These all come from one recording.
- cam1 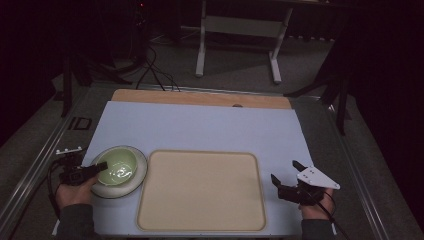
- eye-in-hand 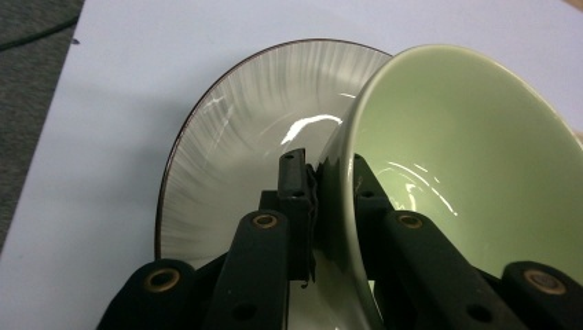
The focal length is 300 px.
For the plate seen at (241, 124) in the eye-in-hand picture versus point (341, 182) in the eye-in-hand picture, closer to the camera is point (341, 182) in the eye-in-hand picture.
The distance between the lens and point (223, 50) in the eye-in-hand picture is 15.7 centimeters.
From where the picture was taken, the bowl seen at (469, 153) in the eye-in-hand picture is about 17.0 centimeters away.
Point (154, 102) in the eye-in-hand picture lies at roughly 13.3 centimeters from the camera.
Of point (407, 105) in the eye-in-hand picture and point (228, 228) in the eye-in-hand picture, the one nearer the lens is point (228, 228) in the eye-in-hand picture.
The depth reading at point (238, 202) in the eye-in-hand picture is 12.4 centimeters.
